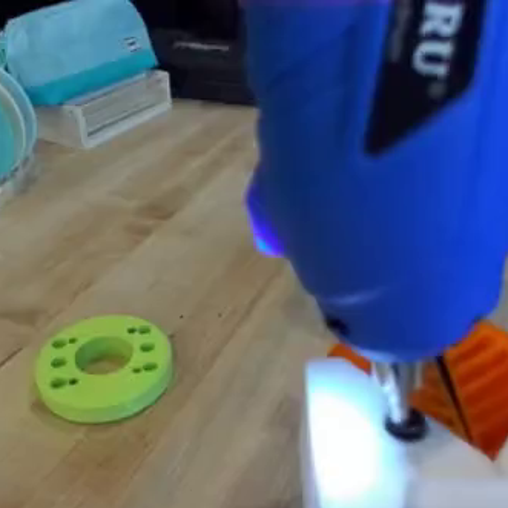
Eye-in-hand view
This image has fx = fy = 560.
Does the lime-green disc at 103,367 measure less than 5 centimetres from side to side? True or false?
false
